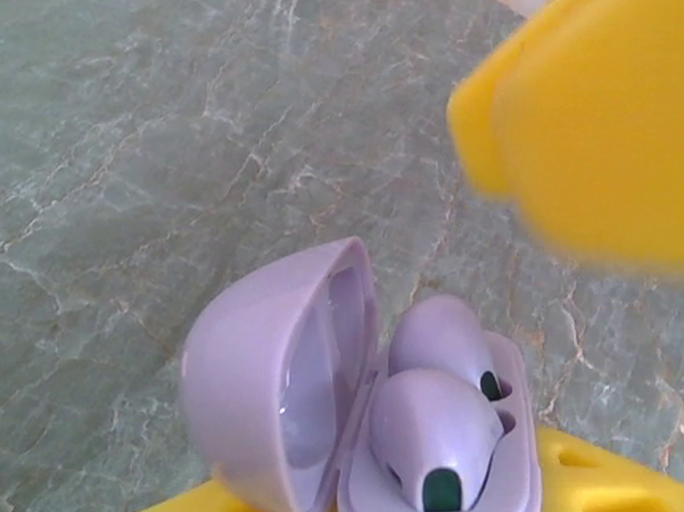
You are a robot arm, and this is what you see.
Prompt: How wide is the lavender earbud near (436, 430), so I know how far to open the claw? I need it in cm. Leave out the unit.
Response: 1.3

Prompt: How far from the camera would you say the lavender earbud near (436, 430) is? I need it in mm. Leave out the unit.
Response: 60

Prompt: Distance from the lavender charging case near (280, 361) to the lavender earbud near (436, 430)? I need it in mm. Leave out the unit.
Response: 16

